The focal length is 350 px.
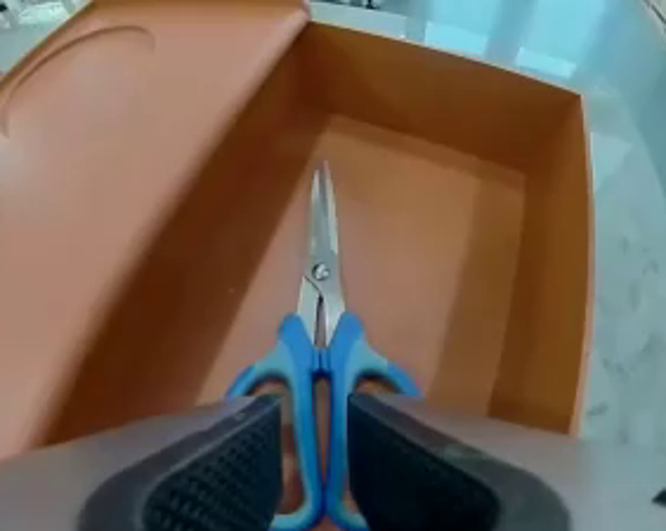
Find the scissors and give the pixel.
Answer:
(320, 296)

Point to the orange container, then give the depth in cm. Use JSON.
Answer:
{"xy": [121, 211], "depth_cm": 9.4}

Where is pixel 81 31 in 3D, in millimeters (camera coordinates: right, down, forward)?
(-136, -124, 142)

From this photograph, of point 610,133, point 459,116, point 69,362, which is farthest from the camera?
point 610,133

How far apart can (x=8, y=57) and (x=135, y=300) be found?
1.468 feet

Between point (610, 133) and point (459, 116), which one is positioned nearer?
point (459, 116)

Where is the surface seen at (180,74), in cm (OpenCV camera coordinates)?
(-5.9, -7.4, 11.9)

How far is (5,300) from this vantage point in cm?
8.2

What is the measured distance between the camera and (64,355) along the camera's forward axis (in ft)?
0.251

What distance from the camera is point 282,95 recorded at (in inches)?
5.85

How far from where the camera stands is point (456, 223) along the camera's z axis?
15.9cm

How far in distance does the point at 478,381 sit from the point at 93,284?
13.5 cm

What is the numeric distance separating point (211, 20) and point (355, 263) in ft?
0.429

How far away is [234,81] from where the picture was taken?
116 mm

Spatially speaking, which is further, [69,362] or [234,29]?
[234,29]

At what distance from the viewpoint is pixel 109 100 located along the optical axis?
0.379ft

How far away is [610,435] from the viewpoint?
12.5cm

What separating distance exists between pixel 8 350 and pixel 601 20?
2.563 metres

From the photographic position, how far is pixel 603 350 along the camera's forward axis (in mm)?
140
